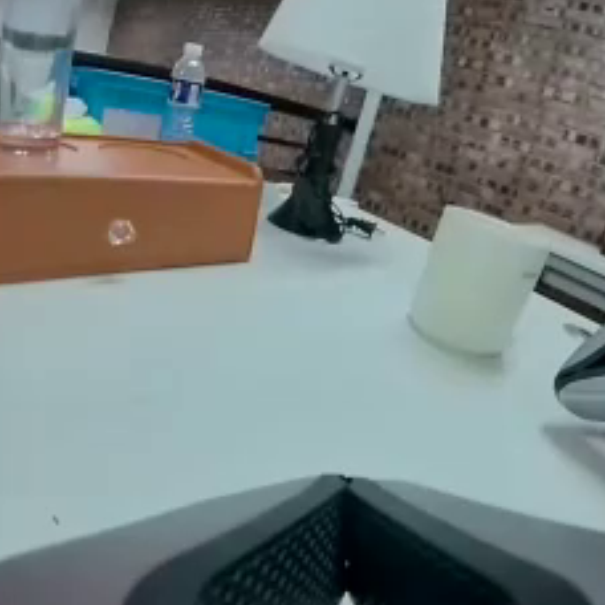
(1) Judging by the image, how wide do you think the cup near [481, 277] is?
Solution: 7.8 centimeters.
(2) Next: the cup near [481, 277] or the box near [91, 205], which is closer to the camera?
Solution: The box.
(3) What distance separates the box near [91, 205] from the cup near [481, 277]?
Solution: 27.0 centimeters.
